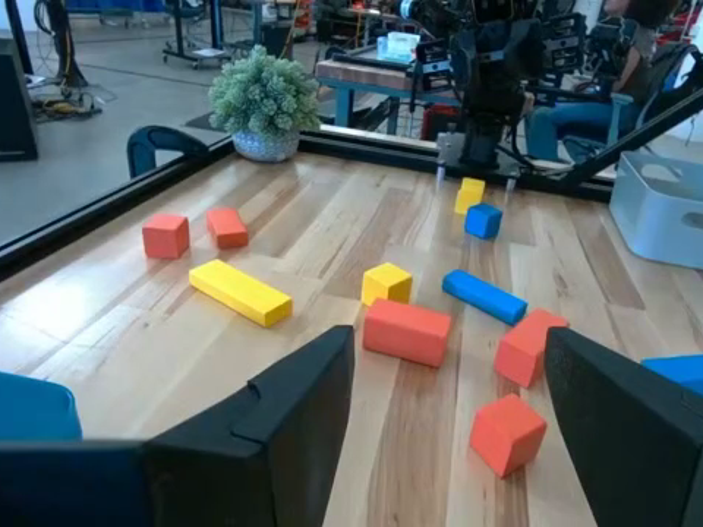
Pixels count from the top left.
Suppose the red-orange block near (x=507, y=432) and the blue block near (x=462, y=286) were aligned directly in front of the lens, one behind the other. Which would hide the other, the red-orange block near (x=507, y=432) or the blue block near (x=462, y=286)?
Options: the red-orange block | the blue block

the red-orange block

If this photo were printed as a transparency, would the red-orange block near (x=507, y=432) appear on the left or right when viewed face-up?
Options: right | left

right

Would pulling the red-orange block near (x=507, y=432) to the left bring it closer to the centre of the photo?
Options: yes | no

yes

A laser rangefinder at the camera fires one pulse that strikes both the red-orange block near (x=507, y=432) and the blue block near (x=462, y=286). Does the reflection off the red-orange block near (x=507, y=432) come back earlier?
Options: no | yes

yes

